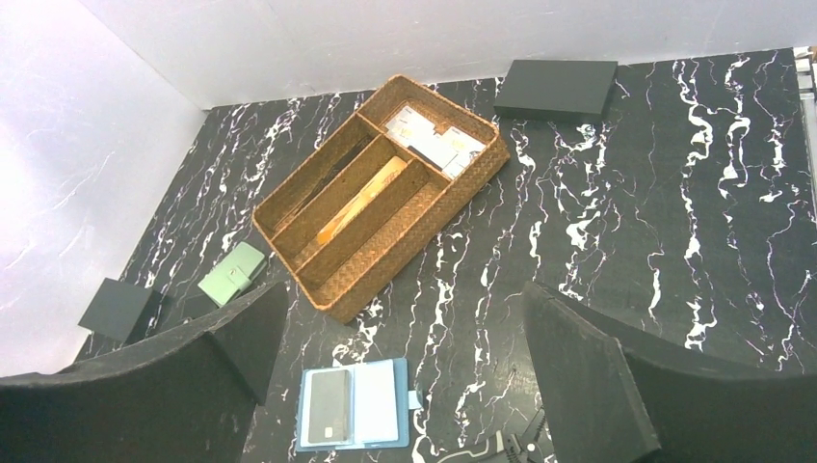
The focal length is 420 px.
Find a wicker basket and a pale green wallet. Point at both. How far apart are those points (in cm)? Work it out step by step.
Wicker basket: at (344, 269), depth ≈ 64.3 cm
Pale green wallet: at (230, 277), depth ≈ 68.9 cm
Difference across the image ≈ 19.7 cm
Depth difference = 68.9 − 64.3 = 4.6 cm
Distance = √(difference across the image² + depth difference²) = √(19.7² + 4.6²) = 20.2 cm
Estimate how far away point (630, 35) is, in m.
0.592
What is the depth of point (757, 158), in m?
0.493
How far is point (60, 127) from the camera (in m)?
0.795
